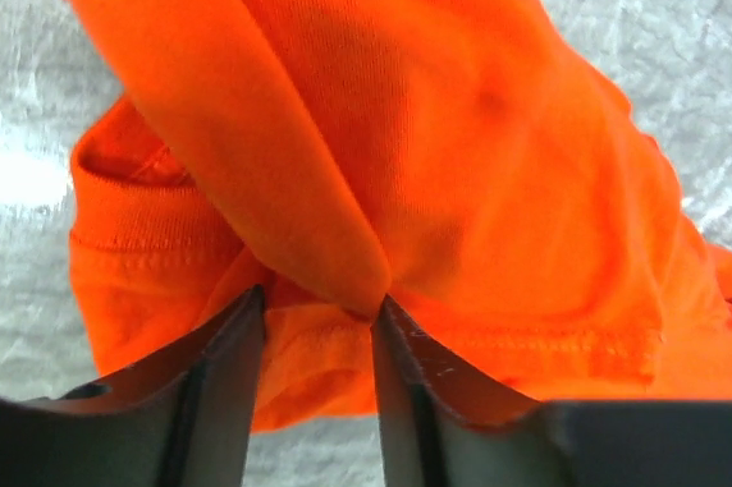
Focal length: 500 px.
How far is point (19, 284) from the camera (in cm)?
14.3
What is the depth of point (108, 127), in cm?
13.0
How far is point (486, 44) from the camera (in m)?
0.124
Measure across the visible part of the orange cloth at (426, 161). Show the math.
Actual size ~ 17.1 cm
Edges: (76, 185), (657, 146)
Size in pixels = sqrt((657 - 76)**2 + (185 - 146)**2) = 582 px
